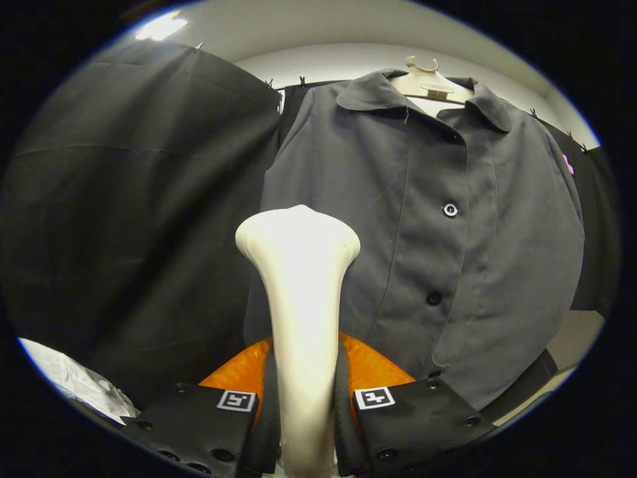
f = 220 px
What's the depth to pixel (367,283) in inches? Depth: 8.8 in.
Pixel (361,116) or pixel (472,238), which one's closer? Pixel (472,238) is nearer the lens.
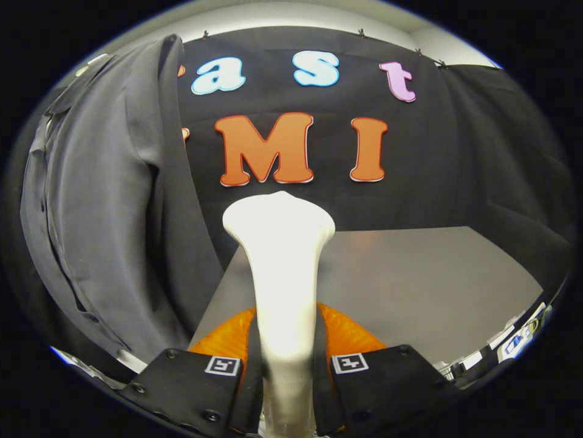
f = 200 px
What's the depth to pixel (393,275) in inches? Depth: 10.5 in.
Pixel (398,340) or pixel (268,78), which one's closer? Pixel (398,340) is nearer the lens.
